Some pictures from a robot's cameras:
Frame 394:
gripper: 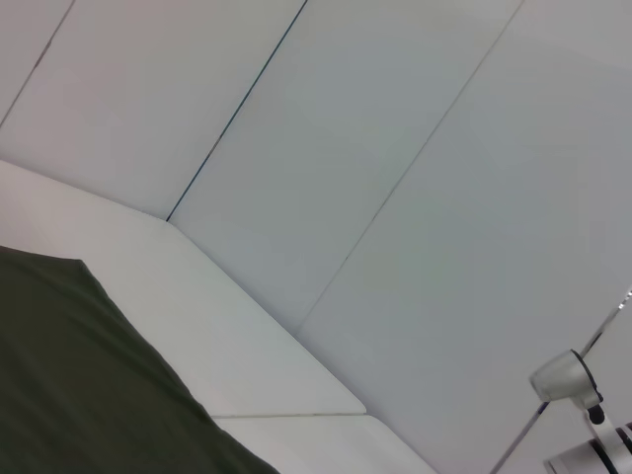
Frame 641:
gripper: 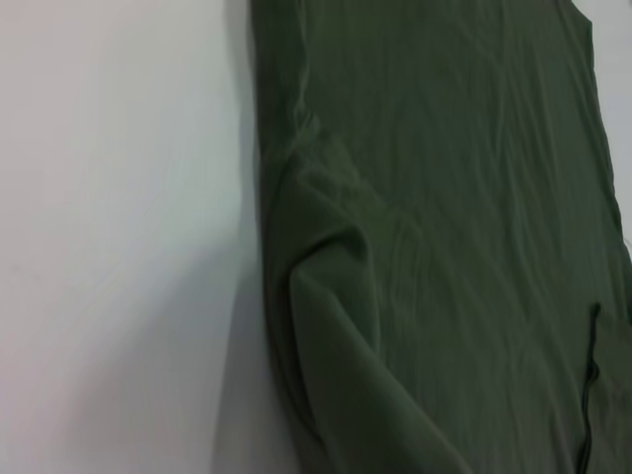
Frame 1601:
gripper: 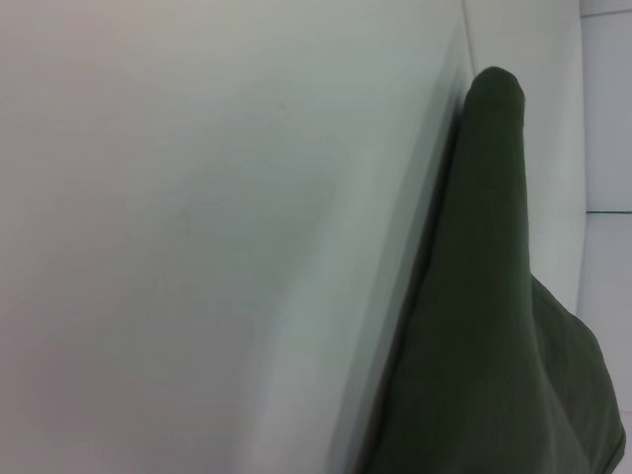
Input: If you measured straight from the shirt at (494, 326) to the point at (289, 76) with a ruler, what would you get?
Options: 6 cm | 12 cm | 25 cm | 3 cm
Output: 12 cm
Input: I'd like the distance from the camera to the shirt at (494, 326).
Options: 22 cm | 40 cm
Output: 22 cm
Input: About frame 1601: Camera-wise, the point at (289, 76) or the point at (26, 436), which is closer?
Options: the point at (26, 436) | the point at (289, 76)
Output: the point at (26, 436)
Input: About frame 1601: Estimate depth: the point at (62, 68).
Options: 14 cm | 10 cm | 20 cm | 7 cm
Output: 10 cm
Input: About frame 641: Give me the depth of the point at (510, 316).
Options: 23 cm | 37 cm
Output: 37 cm
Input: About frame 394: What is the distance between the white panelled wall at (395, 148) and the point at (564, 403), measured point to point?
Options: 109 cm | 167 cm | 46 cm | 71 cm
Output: 46 cm
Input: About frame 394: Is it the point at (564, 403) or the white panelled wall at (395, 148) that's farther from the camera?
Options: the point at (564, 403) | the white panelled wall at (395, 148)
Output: the white panelled wall at (395, 148)
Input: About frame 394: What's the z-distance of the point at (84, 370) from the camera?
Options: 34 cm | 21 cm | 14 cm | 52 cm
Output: 52 cm
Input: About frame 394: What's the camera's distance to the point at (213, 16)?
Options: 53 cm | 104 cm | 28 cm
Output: 104 cm
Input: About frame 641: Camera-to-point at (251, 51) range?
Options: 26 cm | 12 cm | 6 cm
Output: 26 cm
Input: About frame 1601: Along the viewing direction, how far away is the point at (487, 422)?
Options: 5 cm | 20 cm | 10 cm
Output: 20 cm
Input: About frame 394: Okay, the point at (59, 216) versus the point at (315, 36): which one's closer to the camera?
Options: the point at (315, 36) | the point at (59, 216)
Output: the point at (59, 216)
